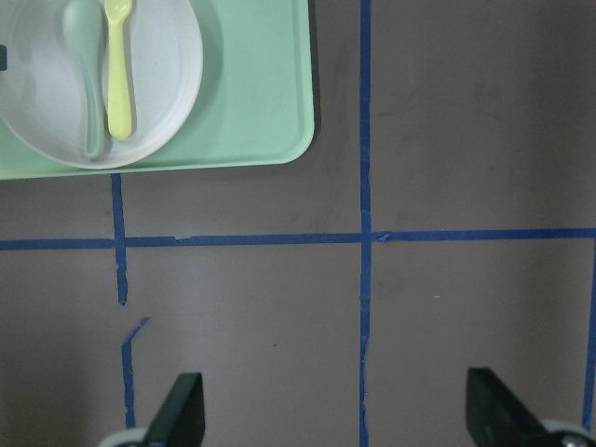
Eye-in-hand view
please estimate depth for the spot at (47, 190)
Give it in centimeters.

around 42.1 cm

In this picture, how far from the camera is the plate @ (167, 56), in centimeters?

around 40.5 cm

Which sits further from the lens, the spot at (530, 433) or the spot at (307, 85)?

the spot at (307, 85)

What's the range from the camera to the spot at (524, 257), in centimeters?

around 43.7 cm

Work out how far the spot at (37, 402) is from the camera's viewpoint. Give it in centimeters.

around 44.8 cm

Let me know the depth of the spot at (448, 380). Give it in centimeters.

around 45.3 cm

